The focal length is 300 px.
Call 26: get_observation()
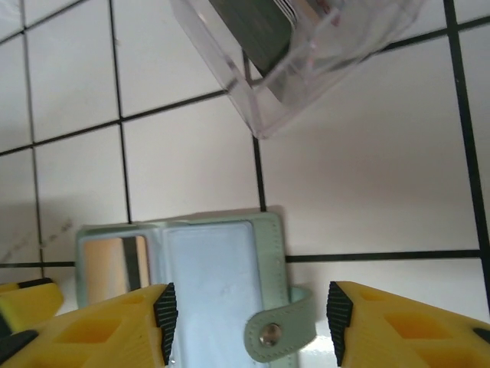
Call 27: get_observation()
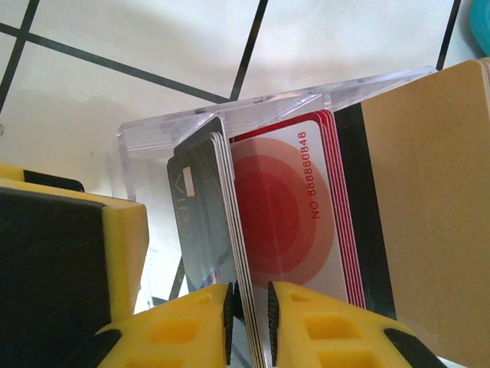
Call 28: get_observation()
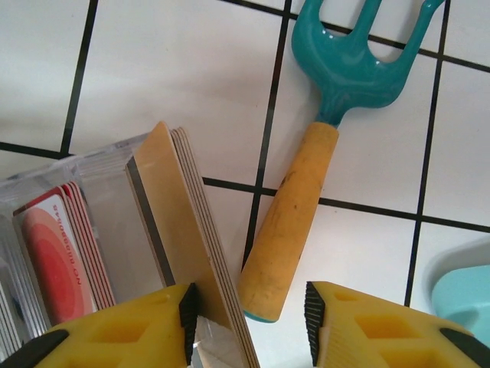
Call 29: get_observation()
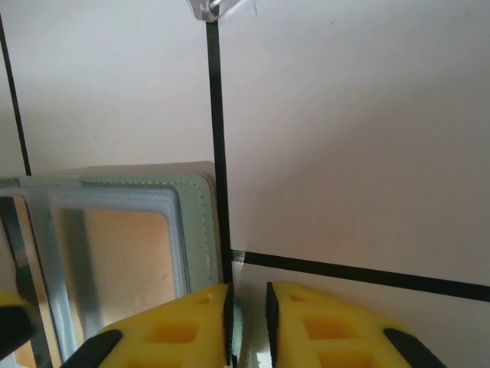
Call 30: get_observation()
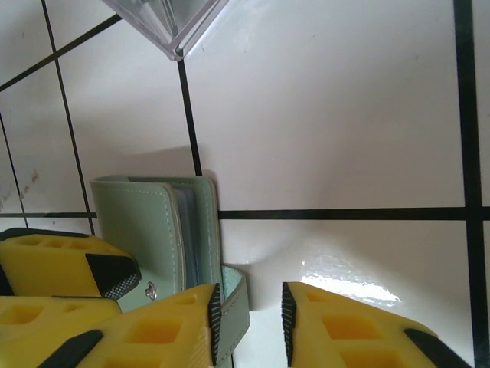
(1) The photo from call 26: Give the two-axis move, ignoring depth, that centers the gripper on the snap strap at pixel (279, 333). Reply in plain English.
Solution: Needs 13 mm to the right and 45 mm down to point at the snap strap at pixel (279, 333).
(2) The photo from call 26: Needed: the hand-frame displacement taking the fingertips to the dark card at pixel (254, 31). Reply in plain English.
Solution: The fingertips need to go 3 mm to the right, 75 mm up and 121 mm forward.
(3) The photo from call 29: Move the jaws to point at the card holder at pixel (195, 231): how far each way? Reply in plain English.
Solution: About 18 mm to the left and 16 mm up.
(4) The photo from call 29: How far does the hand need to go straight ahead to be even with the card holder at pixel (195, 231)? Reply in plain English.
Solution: Estimated 13 mm.
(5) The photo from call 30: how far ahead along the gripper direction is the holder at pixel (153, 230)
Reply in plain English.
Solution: That'd be 41 mm.
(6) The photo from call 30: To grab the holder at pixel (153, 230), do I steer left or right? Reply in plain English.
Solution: Left, no doubt.
